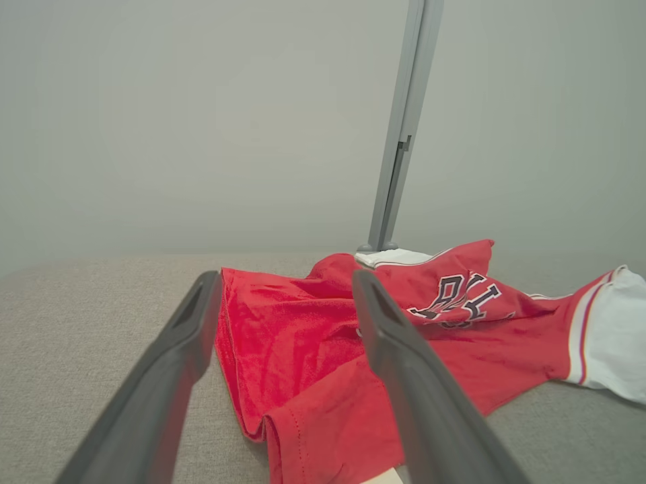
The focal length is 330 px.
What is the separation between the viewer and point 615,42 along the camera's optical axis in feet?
2.480

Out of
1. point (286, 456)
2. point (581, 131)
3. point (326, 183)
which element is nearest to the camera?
point (286, 456)

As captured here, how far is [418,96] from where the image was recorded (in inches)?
28.98

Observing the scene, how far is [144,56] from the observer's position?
586 millimetres

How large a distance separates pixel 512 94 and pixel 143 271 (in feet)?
2.714

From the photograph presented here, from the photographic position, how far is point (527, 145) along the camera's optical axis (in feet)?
2.724

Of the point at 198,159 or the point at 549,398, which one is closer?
the point at 549,398

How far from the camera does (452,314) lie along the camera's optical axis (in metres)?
0.301

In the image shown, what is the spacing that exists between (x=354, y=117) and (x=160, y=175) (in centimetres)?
43.1

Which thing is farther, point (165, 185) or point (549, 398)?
point (165, 185)

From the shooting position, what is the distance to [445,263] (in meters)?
0.389

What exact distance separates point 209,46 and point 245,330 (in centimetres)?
55.9

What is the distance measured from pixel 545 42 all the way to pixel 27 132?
1.071 m

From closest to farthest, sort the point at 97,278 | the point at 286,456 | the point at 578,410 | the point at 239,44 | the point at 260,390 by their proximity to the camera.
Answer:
the point at 286,456, the point at 260,390, the point at 578,410, the point at 97,278, the point at 239,44

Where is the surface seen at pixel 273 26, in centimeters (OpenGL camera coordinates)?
(-9.2, 39.9, -61.5)

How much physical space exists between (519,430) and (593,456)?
52mm

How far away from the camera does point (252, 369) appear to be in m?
0.270

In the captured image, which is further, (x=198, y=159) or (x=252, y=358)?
(x=198, y=159)

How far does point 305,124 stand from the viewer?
2.306 ft

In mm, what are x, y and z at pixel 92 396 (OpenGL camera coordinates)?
(-181, -122, -236)

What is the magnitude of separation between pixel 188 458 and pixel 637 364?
374 mm

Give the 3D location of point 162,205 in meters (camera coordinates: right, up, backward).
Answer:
(-0.357, 0.082, -0.710)

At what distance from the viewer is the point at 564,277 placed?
503 mm
